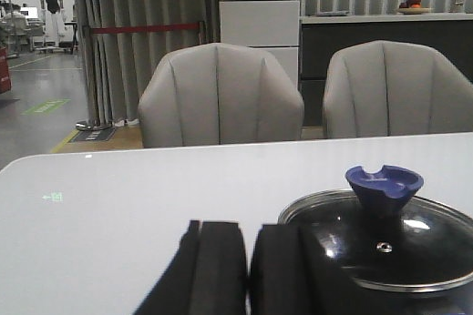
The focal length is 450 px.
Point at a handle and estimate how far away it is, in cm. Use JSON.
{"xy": [384, 190], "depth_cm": 34.3}
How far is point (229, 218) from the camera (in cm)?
60.7
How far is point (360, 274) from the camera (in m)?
0.316
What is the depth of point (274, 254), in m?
0.099
